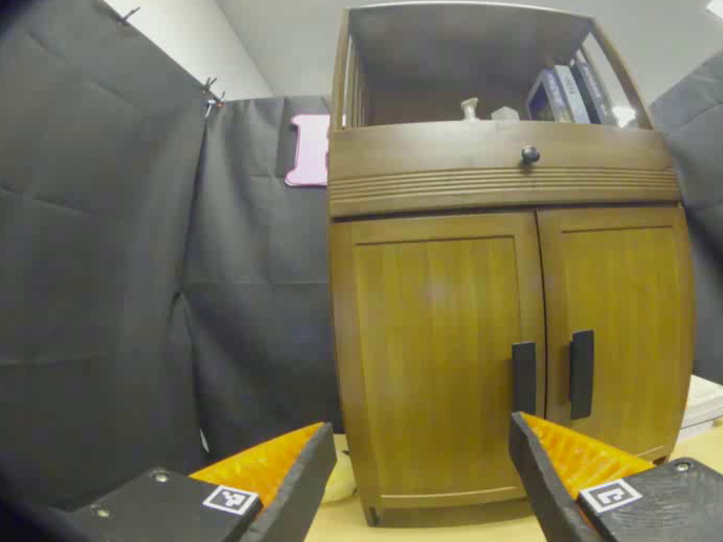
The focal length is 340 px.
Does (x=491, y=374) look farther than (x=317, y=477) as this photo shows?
Yes

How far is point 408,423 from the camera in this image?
269 millimetres

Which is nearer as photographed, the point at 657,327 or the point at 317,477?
the point at 317,477

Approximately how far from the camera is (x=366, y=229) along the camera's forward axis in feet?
0.892

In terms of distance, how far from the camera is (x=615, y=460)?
71 millimetres

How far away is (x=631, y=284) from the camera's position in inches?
9.11

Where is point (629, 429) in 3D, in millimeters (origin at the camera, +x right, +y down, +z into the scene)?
(264, 196, 228)

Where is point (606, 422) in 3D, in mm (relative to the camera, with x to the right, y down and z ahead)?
(230, 176, 234)

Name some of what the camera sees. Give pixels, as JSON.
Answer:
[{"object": "wooden shoe cabinet", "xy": [503, 177]}]

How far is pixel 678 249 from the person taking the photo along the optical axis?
22.0 centimetres

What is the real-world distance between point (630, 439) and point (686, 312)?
16.6 centimetres

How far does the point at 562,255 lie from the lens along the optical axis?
24.5cm

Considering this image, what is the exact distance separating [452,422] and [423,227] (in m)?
0.194

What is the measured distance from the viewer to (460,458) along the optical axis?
260 millimetres

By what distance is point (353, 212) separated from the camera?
276mm

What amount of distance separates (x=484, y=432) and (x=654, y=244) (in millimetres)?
256

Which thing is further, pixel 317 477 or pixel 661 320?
pixel 661 320

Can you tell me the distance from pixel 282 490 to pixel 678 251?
37.4cm
